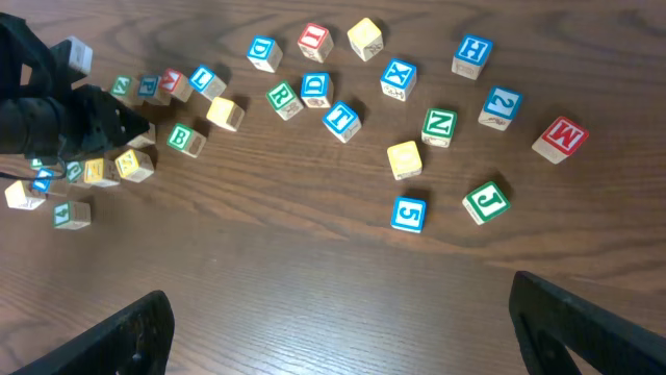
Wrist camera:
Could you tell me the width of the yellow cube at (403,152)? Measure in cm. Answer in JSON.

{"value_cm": 2.9}

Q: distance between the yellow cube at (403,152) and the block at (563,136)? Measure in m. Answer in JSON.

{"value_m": 0.150}

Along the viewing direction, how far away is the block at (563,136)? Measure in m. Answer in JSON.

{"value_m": 0.319}

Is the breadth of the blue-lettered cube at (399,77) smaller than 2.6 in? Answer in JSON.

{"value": true}

